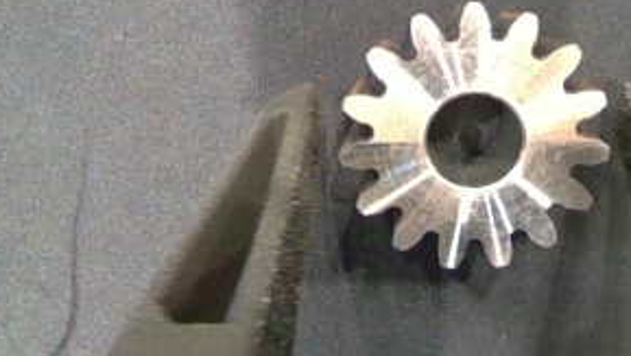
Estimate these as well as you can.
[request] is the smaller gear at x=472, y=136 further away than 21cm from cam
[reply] No.
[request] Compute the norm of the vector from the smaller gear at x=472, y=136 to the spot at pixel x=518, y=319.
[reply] 4.6cm.
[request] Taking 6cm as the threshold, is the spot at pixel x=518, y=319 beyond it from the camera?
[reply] Yes.
